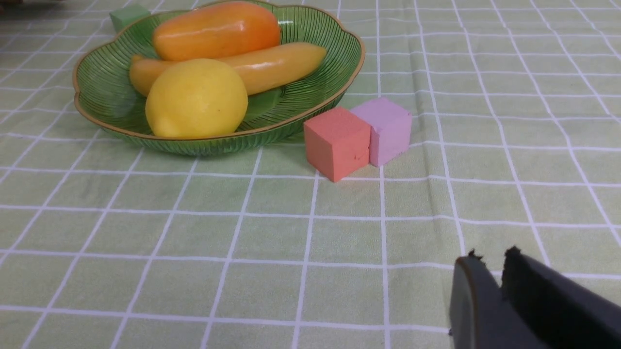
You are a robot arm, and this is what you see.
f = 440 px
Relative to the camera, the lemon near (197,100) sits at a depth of 30 centimeters.
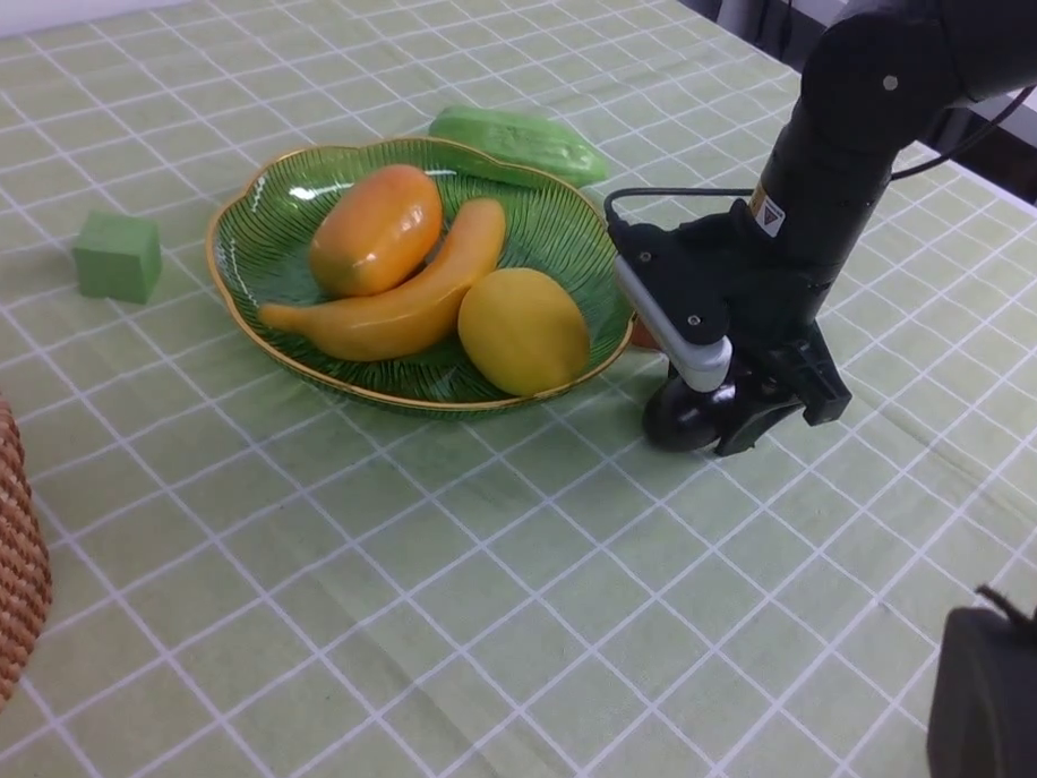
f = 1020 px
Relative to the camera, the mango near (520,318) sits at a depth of 55 centimeters.
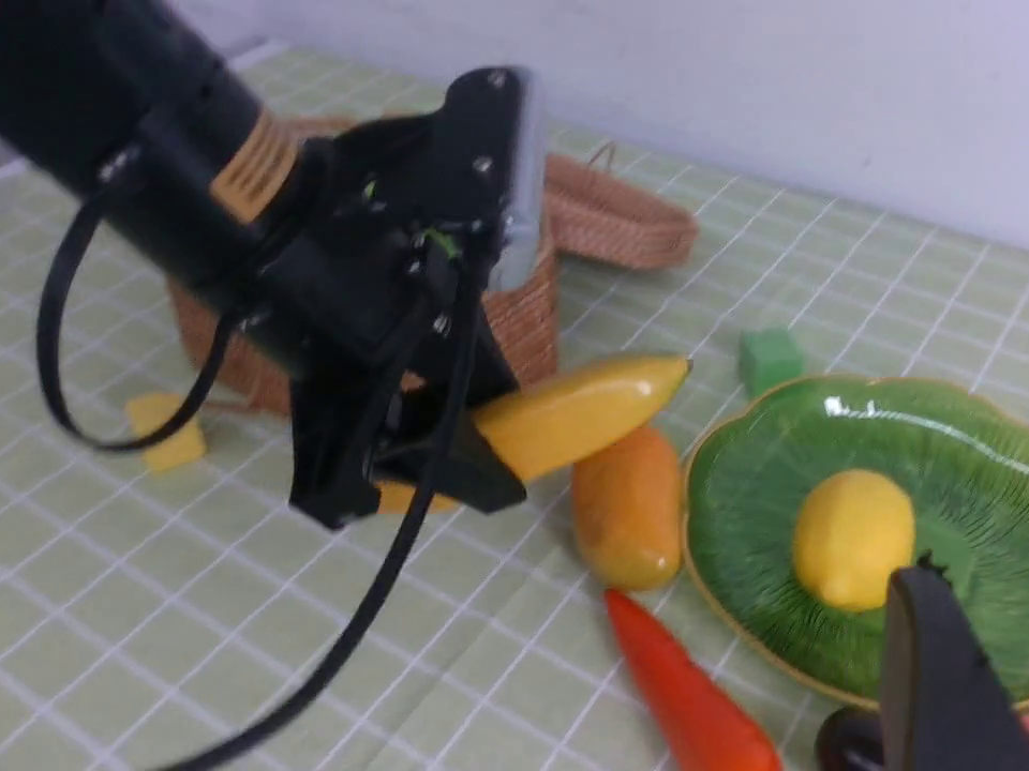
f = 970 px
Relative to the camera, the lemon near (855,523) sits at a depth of 53 centimeters.
